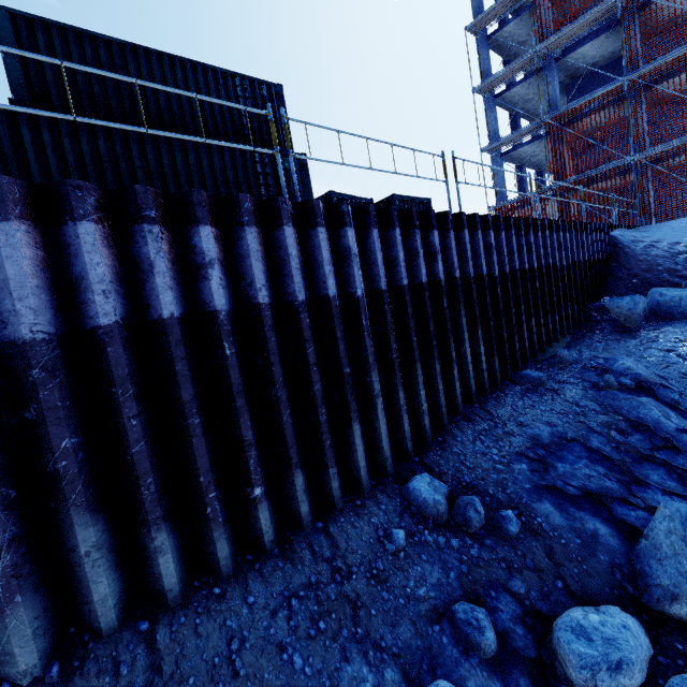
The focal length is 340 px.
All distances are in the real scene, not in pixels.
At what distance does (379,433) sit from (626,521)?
3515mm

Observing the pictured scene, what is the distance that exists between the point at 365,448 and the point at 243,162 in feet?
22.3

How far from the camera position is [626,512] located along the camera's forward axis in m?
4.80

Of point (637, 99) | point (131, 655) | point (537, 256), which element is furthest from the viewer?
point (637, 99)

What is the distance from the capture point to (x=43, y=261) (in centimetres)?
282

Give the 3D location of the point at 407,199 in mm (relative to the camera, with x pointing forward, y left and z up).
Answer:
(13859, -2577, 5825)

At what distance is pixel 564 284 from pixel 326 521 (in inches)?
371

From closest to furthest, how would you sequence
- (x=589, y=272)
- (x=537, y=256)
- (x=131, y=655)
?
(x=131, y=655)
(x=537, y=256)
(x=589, y=272)

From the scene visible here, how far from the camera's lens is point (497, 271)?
7.35m

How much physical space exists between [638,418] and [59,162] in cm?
1111

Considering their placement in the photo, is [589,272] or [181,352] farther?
[589,272]

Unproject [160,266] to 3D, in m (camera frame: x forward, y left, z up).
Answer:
(3.26, 1.73, 0.73)

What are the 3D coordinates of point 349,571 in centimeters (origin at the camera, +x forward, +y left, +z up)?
(389, -7, -258)

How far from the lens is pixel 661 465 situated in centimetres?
559

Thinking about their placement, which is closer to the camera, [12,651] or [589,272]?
[12,651]

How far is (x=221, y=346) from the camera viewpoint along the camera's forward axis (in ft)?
11.9

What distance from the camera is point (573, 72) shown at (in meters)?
23.1

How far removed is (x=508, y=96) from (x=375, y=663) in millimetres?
31947

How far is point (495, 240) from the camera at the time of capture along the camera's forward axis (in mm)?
7559

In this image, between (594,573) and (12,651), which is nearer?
(12,651)

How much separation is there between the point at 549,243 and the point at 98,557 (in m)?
10.8

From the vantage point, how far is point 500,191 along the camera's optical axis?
83.4ft

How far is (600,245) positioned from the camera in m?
12.2
